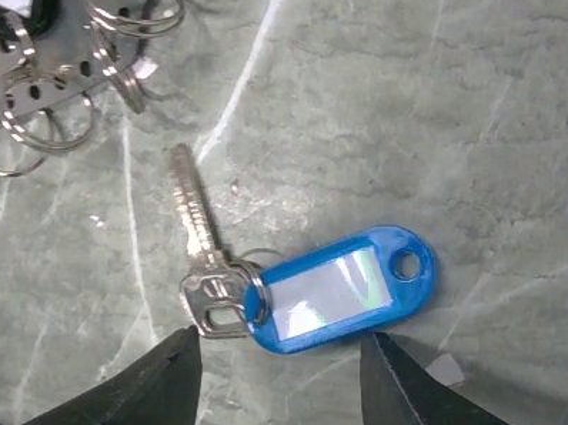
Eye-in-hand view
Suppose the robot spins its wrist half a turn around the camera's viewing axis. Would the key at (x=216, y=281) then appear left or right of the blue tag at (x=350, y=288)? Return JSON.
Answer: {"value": "right"}
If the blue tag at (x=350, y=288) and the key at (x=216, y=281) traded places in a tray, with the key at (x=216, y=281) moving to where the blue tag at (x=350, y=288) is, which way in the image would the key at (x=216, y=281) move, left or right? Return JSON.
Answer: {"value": "right"}
